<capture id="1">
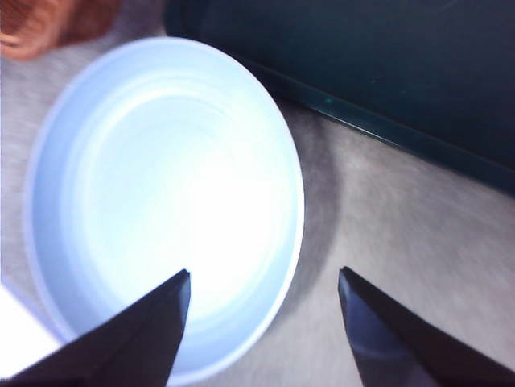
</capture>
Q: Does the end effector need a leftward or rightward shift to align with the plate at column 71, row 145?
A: Left, as far as I can tell.
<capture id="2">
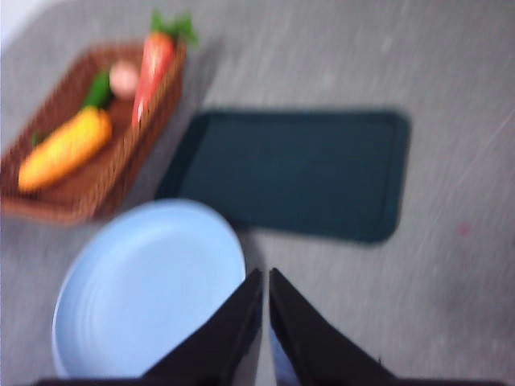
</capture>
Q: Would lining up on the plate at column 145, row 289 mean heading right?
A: No
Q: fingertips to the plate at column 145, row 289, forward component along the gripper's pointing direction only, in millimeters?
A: The plate at column 145, row 289: 206 mm.
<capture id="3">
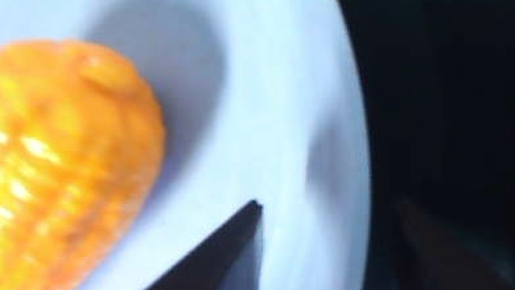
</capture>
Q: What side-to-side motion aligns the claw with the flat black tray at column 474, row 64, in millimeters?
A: Roughly 31 mm to the right for the flat black tray at column 474, row 64.
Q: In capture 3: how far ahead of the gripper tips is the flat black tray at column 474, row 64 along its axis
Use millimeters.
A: 17 mm from the fingertips.
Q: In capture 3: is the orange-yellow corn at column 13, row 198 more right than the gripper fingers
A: No
